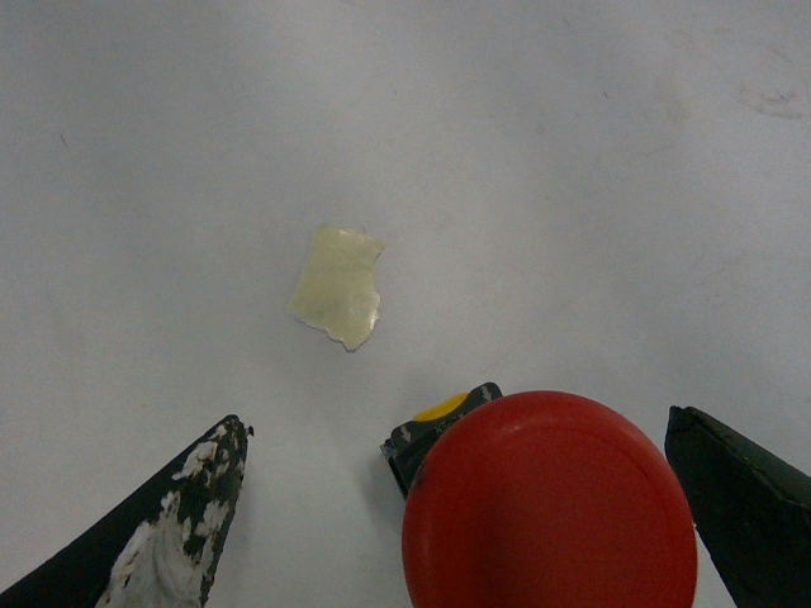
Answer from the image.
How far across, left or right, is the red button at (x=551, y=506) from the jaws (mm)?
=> 8 mm right
